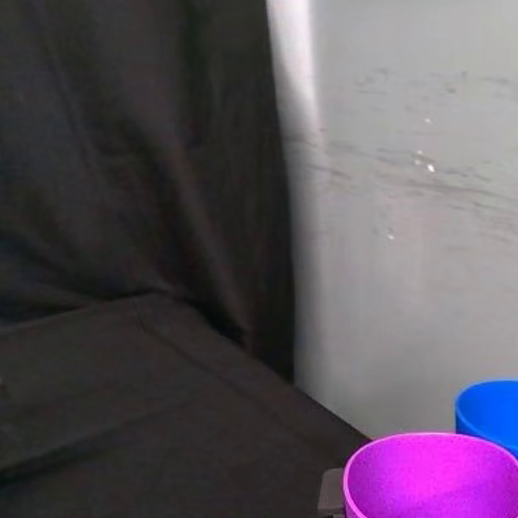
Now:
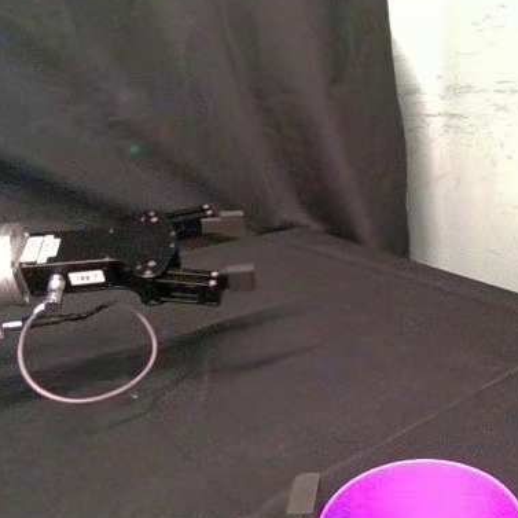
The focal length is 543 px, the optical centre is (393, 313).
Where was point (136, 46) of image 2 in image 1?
out of view
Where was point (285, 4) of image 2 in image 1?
[133, 54]
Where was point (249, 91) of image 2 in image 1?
[91, 147]
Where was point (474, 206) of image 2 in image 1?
[357, 270]
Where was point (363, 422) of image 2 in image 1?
out of view
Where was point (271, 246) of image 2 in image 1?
[117, 322]
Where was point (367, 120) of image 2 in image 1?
[236, 180]
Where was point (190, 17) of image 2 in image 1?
[10, 61]
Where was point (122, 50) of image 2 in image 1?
out of view
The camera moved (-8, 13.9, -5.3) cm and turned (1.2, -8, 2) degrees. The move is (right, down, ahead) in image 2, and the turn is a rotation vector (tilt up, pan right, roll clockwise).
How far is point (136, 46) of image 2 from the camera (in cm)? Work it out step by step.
In image 1: out of view, so can't triangulate
Estimated depth ≈ 70.2 cm
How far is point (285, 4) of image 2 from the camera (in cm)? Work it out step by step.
In image 1: (133, 54)
Lens distortion: small
Without the rotation = (133, 54) rotated by (-1.2, 8, -2) degrees = (215, 89)
Parallax in y = 89 - 4 = 85 px
Pixels from centre = 89 - 313 = -224 px
Depth = (focal length * move down - pixels from centre * move ahead) / parallax = (543 * 13.9 - (-224) * (-5.3)) / 85 = (7547.7 - 1187.2) / 85 = 6360.5 / 85 = 74.8 cm
